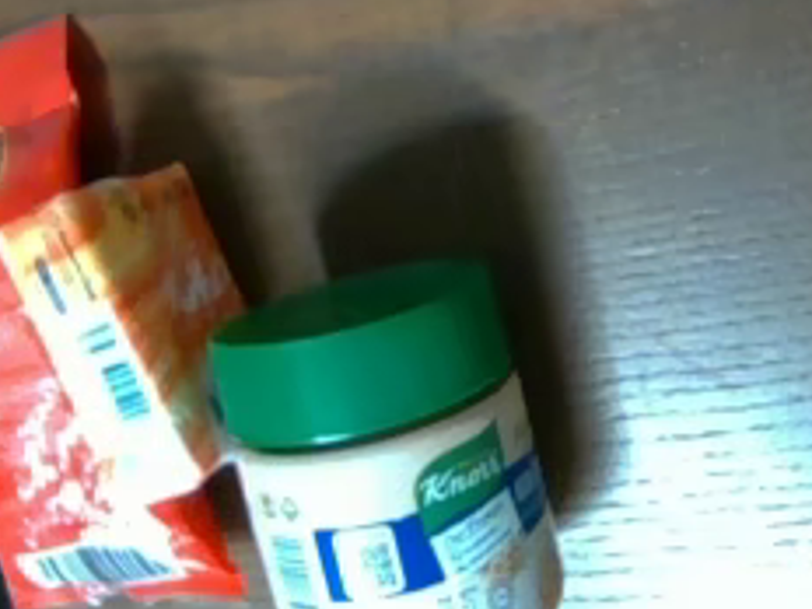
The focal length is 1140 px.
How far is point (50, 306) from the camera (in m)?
0.264
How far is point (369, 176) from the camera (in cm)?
28.9
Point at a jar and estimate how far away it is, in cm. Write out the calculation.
Location: (365, 372)
Endpoints: (252, 522), (529, 447)
Span in pixels = √((529 - 252)² + (522 - 447)²) = 287 px
True span ≈ 6.1 cm
Distance from the camera = focal length · true span / span in pixels = 1140 · 6.1 / 287 = 24.2 cm
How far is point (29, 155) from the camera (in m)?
0.290
